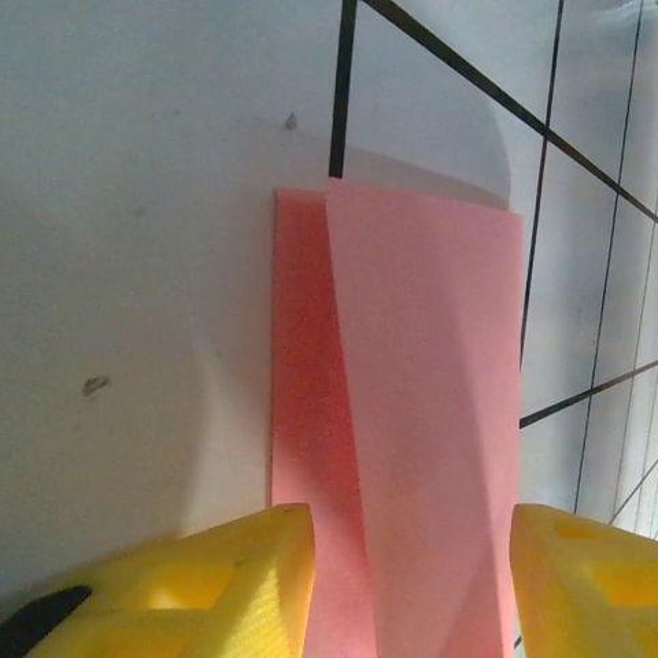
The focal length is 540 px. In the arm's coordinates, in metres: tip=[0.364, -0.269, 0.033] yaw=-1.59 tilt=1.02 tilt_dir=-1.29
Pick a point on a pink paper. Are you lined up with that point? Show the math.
Pink paper: at (427, 267)
Spot straight below the gripper: (312, 494)
Offset right in the picture ≈ 0.037 m
Offset up in the picture ≈ 0.041 m
Picture right, in the arm's axes = (cos(yaw), sin(yaw)) = (cos(-1.59), sin(-1.59)) = (-0.019, -1.000)
Picture up, in the arm's axes = (-sin(yaw), cos(yaw)) = (1.000, -0.019)
Move = offset right × picture right + offset up × picture up = 0.037 × (-0.019, -1.000) + 0.041 × (1.000, -0.019) = (0.040, -0.038) m
Target = tip + move = (0.364, -0.269) + (0.040, -0.038) = (0.404, -0.307) m
Length of the move = √(0.040² + (-0.038)²) = 0.055 m
Lined up (within 0.02 m)? 0.055 ≥ 0.02, so no
